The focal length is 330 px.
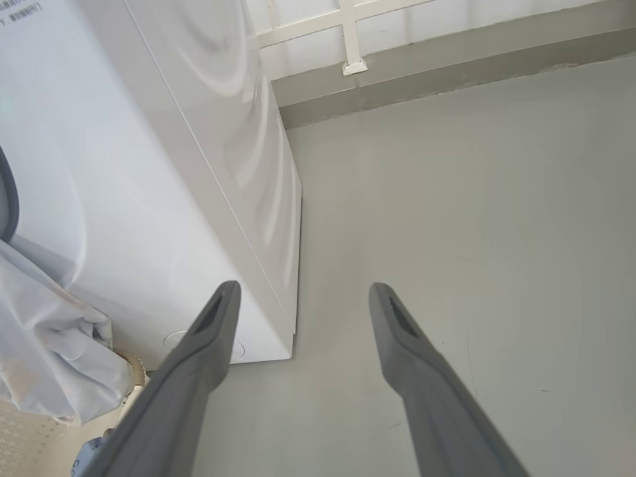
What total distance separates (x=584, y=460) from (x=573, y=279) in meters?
0.197

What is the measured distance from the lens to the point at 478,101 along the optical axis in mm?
694

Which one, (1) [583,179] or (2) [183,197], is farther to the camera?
(1) [583,179]

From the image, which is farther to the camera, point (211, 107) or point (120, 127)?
point (211, 107)

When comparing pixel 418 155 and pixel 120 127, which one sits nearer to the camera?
pixel 120 127

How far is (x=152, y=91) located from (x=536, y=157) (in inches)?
23.00

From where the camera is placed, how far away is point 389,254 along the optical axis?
1.633ft

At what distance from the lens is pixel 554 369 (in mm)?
349

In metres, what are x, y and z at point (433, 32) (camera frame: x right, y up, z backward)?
(0.288, 0.515, -0.819)

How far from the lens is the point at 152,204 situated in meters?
0.223

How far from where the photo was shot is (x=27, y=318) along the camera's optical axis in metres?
0.268

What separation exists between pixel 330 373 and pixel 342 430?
6.5cm

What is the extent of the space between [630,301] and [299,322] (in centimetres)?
38.3

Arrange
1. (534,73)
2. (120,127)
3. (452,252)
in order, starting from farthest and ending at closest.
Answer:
(534,73) → (452,252) → (120,127)

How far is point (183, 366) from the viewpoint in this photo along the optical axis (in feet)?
0.238

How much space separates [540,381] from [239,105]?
424 mm

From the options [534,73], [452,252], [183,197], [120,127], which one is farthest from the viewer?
[534,73]

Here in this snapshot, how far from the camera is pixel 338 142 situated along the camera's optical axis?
2.385 feet

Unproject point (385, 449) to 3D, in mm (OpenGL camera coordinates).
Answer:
(70, -217, -340)

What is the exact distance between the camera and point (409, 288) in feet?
1.492

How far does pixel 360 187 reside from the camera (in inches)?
24.06

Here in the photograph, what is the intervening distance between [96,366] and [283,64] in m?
0.787

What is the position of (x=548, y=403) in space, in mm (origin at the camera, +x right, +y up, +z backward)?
(227, -162, -331)
